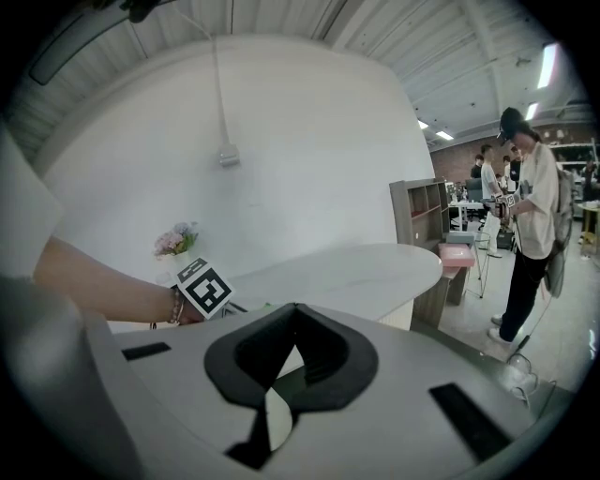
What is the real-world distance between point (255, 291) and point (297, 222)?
393 mm

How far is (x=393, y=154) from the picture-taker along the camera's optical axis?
2.999ft

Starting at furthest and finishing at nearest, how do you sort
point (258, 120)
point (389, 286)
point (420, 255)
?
point (258, 120), point (420, 255), point (389, 286)

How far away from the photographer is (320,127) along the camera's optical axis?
715 millimetres

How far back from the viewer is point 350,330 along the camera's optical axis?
2.61 inches

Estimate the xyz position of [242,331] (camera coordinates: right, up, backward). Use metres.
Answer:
(-0.031, -0.052, -0.066)

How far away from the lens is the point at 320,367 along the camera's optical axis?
72mm

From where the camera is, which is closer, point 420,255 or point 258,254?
point 420,255

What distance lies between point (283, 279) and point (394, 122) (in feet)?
5.057

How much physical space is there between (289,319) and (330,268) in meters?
0.446

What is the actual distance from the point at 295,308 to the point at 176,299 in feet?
0.704

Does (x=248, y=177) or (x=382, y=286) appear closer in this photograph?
(x=382, y=286)

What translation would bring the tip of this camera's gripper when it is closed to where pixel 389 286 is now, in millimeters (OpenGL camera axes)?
(237, -72, -207)

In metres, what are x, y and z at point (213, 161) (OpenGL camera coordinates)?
(-0.409, 0.361, -0.571)

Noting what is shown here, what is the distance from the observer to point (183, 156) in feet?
1.703

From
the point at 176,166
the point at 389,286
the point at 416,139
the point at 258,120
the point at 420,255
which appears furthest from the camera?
the point at 416,139

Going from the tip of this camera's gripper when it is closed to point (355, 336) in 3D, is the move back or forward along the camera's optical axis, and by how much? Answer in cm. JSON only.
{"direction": "back", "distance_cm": 4.6}

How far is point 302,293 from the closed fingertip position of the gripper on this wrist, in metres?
0.315

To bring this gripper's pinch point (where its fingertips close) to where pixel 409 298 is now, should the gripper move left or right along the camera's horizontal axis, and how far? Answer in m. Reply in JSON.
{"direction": "right", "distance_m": 0.249}

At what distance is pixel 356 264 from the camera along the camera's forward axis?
48.6 cm

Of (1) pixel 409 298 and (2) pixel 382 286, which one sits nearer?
(1) pixel 409 298

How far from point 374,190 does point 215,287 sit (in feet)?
3.313

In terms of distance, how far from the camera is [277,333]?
0.079 meters

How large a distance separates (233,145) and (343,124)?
701 millimetres

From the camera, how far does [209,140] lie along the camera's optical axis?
55.0cm

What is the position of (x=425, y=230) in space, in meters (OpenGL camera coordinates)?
(1.224, 0.067, -1.107)

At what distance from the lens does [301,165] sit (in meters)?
0.704
